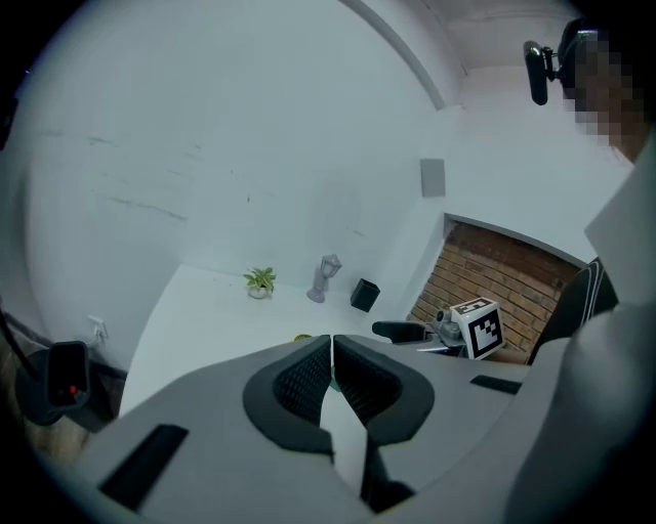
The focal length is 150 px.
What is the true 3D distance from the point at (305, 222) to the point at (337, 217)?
Approximately 13.4 cm.
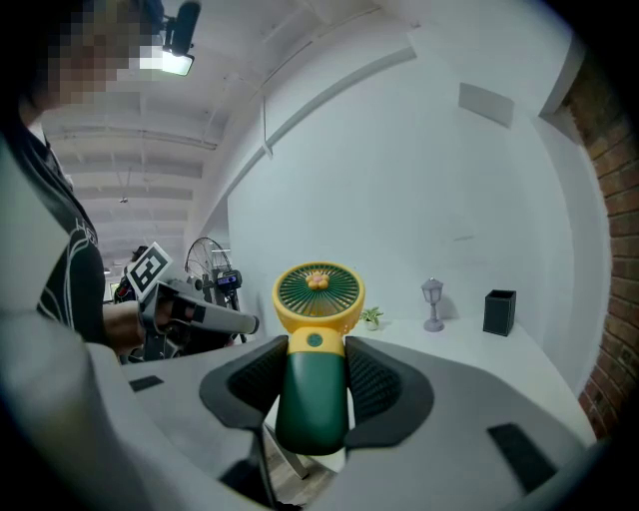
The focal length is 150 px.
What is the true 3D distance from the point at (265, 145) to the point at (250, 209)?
Approximately 59.2 cm.
